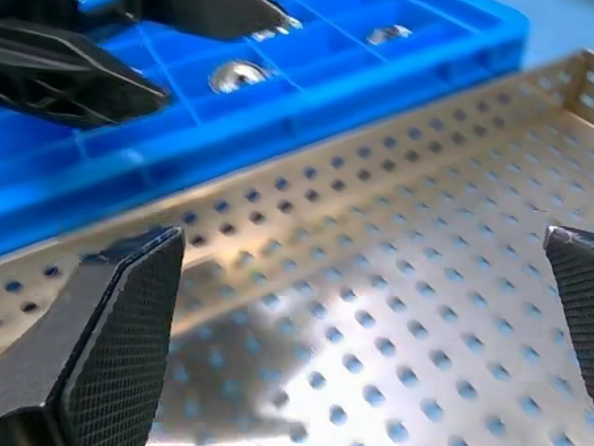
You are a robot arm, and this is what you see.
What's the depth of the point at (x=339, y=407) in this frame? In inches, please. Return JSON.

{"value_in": 7.5}

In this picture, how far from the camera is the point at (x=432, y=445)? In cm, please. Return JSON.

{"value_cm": 17.9}

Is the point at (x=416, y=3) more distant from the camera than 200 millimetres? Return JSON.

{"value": true}

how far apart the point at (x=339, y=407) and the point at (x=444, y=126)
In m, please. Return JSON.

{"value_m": 0.157}

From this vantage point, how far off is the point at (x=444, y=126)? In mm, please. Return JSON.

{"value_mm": 274}

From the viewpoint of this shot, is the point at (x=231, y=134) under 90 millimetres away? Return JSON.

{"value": false}

